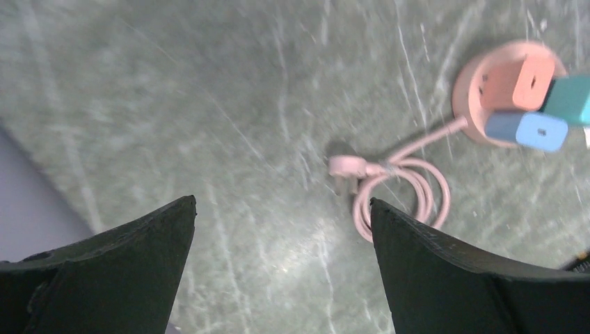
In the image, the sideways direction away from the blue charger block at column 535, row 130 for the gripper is left.
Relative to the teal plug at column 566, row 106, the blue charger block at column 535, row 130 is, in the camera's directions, 2.9cm to the left, 2.1cm down and 0.3cm back.
